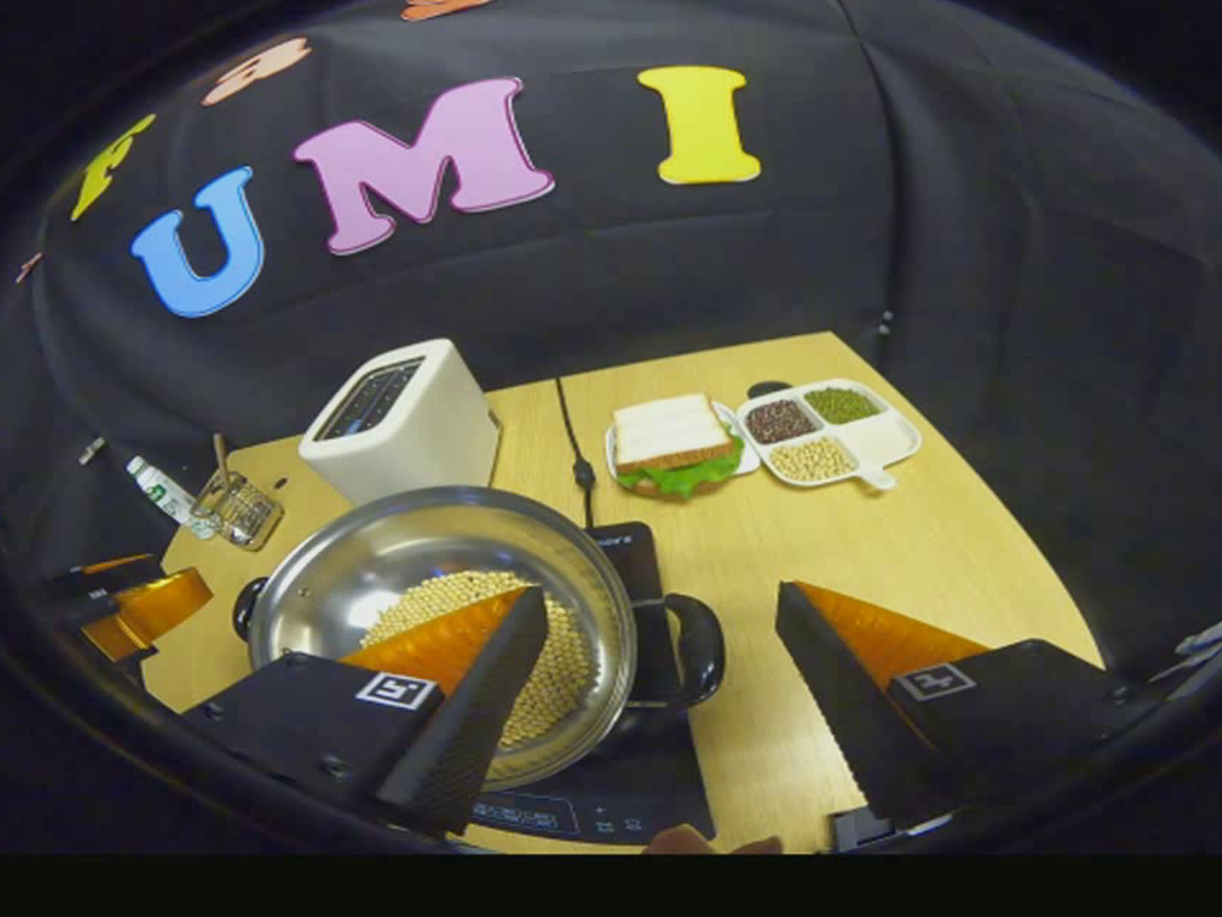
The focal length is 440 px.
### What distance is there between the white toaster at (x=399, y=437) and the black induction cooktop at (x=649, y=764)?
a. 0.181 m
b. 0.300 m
b

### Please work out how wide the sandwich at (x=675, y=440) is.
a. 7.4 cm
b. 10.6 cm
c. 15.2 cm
b

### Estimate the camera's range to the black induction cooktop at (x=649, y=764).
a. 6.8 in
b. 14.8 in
a

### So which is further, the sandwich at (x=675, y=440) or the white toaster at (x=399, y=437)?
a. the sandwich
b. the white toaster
a

